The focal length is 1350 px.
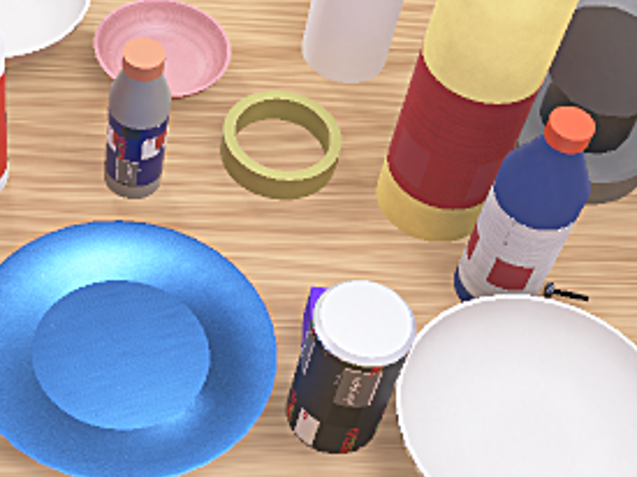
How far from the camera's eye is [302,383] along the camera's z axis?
2.908ft

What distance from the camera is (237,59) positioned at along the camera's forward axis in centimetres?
114.6

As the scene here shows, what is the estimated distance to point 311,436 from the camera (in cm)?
91.1

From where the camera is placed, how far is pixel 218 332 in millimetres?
963

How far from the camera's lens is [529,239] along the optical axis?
94.6 cm

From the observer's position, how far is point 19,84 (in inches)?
42.79

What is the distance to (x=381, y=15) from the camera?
3.593 feet

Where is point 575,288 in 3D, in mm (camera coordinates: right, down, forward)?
(197, 39, 1054)

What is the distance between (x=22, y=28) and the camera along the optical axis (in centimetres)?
112.0

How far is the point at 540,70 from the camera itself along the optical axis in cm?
93.2

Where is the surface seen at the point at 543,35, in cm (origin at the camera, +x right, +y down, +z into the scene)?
(14.4, -13.0, 89.7)

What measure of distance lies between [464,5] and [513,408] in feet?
0.939

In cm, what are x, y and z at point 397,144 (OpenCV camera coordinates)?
(5.8, -7.0, 102.1)
